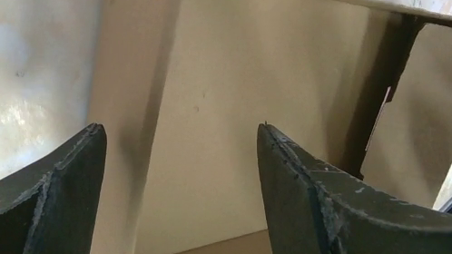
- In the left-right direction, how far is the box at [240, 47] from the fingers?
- right: 1.3 inches
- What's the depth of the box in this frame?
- about 9.0 inches
